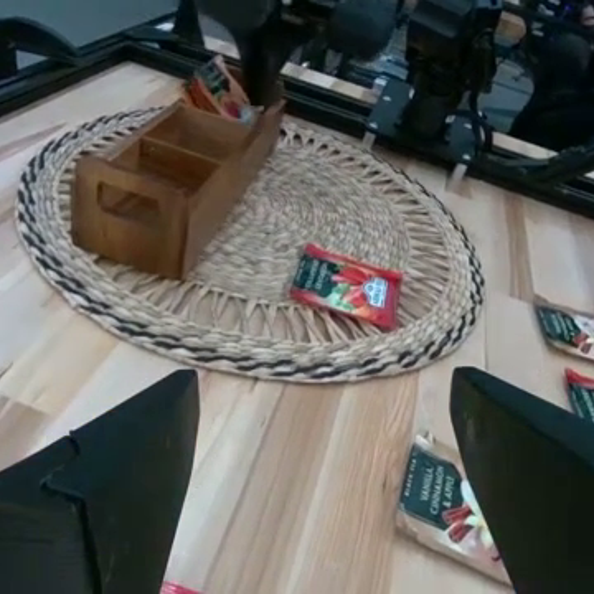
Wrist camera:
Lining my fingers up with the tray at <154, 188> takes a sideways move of 3.4 inches to the left.
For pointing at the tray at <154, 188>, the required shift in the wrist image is up.
